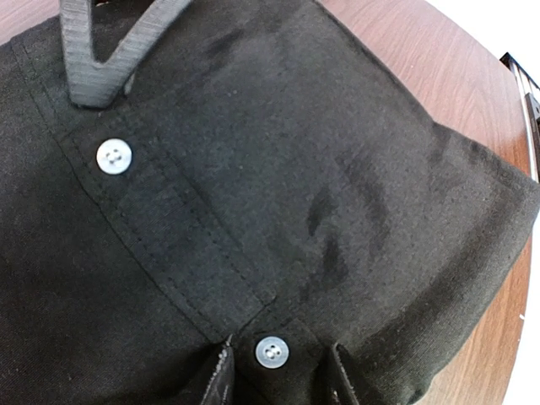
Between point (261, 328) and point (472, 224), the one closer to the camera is point (261, 328).
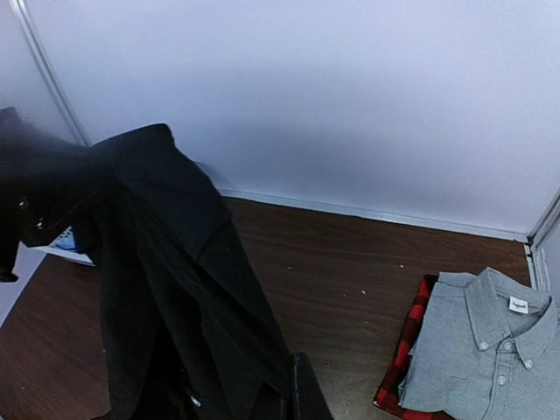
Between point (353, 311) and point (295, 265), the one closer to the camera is point (353, 311).
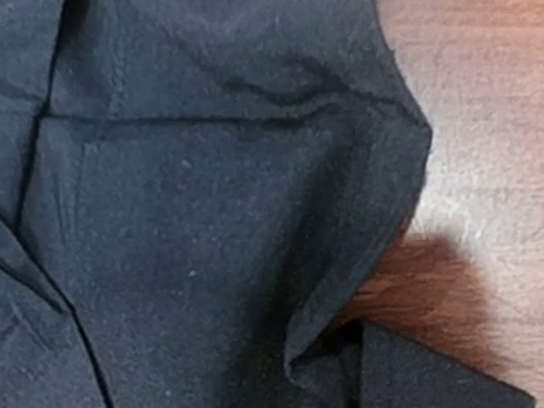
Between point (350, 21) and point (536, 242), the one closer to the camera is point (350, 21).
